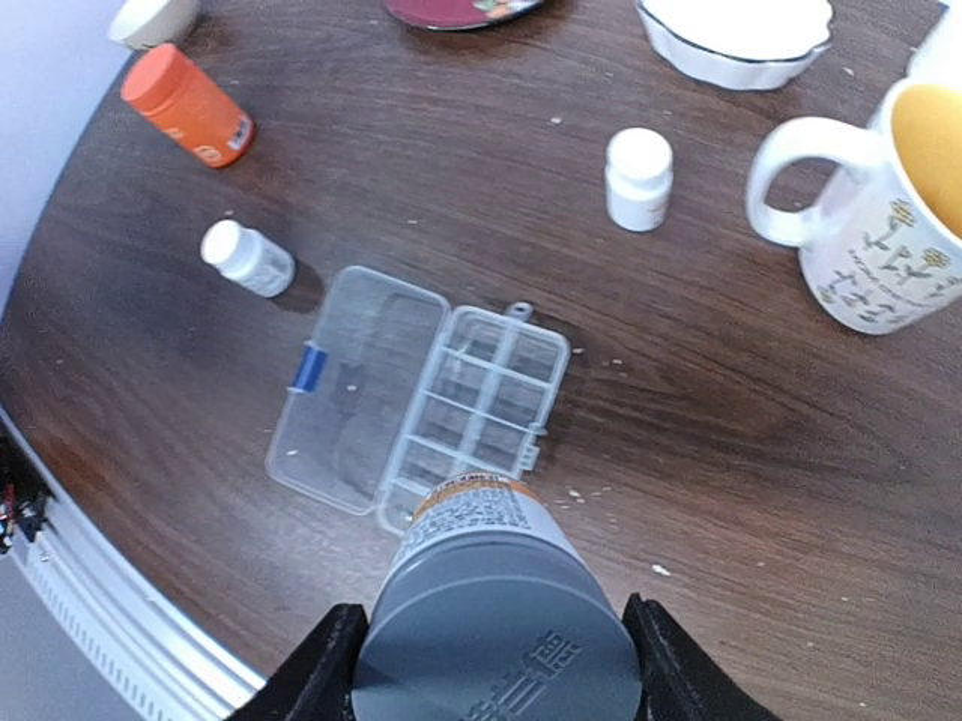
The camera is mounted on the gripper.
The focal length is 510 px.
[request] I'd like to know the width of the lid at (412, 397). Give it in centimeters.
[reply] approximately 13.5 centimeters
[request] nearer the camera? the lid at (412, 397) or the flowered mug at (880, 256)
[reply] the flowered mug
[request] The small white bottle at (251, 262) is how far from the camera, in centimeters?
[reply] approximately 28.2 centimeters
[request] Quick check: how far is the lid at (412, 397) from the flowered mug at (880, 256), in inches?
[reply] approximately 9.8 inches
